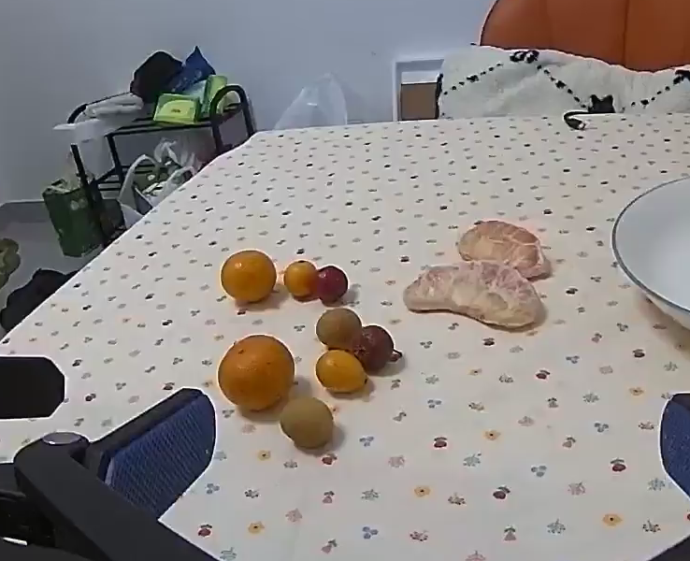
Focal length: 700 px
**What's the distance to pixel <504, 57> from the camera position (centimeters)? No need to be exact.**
109 centimeters

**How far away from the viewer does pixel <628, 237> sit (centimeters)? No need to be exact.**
42 centimeters

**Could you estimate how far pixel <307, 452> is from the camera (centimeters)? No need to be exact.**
36 centimeters

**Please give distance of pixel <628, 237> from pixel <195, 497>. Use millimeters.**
300 millimeters

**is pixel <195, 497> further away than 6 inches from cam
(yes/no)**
yes

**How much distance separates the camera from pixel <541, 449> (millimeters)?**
326 millimeters

